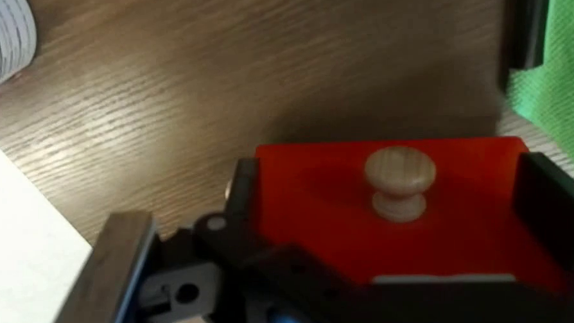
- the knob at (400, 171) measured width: 2 cm
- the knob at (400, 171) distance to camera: 16 cm
